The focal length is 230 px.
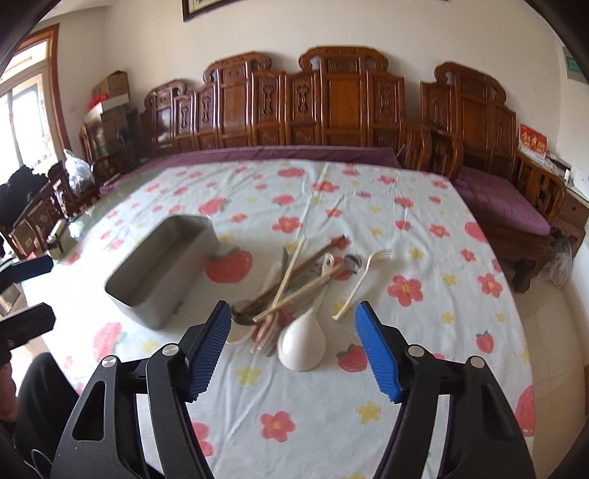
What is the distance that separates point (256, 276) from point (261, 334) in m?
0.109

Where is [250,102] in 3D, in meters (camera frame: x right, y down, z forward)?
(-0.272, -0.931, 1.212)

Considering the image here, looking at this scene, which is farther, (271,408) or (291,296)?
(291,296)

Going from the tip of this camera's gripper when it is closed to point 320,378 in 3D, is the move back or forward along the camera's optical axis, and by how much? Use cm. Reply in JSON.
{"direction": "forward", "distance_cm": 8.4}

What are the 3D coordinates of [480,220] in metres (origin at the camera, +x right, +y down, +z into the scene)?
(0.718, -0.106, 0.645)

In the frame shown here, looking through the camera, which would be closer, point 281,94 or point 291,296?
point 291,296

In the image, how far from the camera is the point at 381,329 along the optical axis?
0.286ft

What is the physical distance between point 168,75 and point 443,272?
2.126m

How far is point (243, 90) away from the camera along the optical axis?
118.3 cm

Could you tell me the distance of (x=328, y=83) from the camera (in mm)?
1040

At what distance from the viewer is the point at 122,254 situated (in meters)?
0.407

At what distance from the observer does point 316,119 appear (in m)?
1.164

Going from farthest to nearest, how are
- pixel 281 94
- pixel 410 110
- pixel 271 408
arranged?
pixel 281 94
pixel 410 110
pixel 271 408

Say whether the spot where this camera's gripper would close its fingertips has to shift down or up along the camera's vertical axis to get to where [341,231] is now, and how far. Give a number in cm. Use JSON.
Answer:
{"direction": "up", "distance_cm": 6.8}

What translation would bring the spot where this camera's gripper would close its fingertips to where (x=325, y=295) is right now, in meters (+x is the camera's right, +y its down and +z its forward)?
(0.042, 0.027, 0.170)

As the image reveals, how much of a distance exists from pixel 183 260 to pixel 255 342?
0.521 feet

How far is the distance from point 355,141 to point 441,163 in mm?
552

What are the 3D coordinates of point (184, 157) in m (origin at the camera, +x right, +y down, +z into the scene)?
(-0.766, -0.642, 1.380)

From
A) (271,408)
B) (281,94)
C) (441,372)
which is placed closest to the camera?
(441,372)

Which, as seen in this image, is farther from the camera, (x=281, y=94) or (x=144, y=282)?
(x=281, y=94)

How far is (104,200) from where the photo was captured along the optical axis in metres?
0.709

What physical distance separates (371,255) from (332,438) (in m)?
0.249

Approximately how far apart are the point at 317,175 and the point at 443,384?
1.987ft

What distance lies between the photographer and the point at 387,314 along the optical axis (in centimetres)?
26.4

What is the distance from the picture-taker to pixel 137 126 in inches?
59.60

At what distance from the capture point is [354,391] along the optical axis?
0.196 m

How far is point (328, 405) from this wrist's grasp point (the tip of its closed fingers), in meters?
0.140
